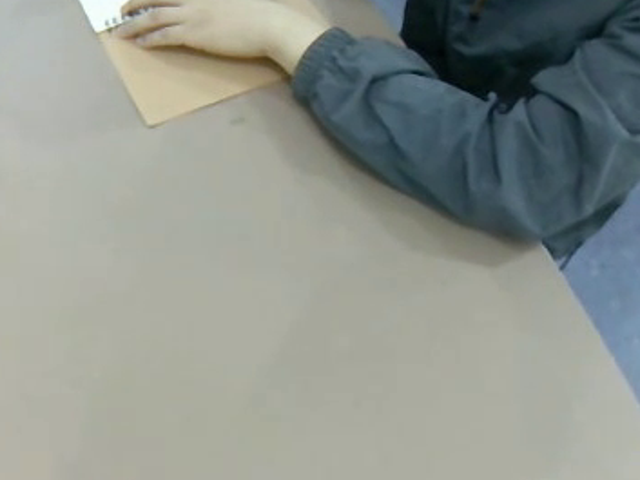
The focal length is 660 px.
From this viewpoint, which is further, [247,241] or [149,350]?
[247,241]

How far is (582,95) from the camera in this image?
0.458 metres

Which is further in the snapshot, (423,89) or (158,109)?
(158,109)

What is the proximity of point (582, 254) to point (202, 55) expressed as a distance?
1295 millimetres

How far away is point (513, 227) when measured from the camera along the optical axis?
0.503 m

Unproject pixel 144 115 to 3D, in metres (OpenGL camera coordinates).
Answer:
(-0.153, 0.111, -0.557)

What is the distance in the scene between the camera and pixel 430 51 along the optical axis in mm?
708

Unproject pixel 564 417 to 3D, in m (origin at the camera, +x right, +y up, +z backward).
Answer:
(0.187, -0.132, -0.466)

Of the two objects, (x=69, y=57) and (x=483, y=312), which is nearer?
(x=483, y=312)

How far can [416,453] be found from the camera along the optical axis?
44.2 centimetres

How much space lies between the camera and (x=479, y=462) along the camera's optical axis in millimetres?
443

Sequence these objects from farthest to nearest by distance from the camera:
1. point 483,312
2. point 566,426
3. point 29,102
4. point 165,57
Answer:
point 165,57, point 29,102, point 483,312, point 566,426

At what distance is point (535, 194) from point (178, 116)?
0.304 meters

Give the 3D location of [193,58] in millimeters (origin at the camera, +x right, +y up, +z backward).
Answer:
(-118, 171, -595)

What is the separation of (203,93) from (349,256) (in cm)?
20.2

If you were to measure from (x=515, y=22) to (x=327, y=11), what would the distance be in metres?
0.191

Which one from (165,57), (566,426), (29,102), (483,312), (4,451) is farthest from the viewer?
(165,57)

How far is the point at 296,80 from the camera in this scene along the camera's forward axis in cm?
54.5

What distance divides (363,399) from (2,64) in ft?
1.512

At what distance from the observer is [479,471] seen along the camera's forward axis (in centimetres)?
43.9

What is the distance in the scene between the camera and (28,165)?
1.716 ft

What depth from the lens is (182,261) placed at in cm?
49.5

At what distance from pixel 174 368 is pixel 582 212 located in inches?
12.98
